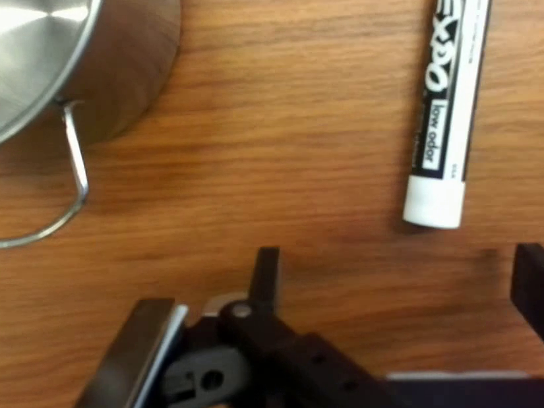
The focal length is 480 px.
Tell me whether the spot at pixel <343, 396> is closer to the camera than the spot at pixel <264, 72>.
Yes

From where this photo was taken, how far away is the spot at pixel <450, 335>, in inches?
7.1 inches

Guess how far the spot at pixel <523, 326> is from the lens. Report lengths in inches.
7.0 inches

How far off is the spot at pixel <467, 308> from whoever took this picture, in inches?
7.0 inches

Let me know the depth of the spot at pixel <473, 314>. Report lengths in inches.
7.0 inches

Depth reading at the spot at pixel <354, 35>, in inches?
6.6 inches

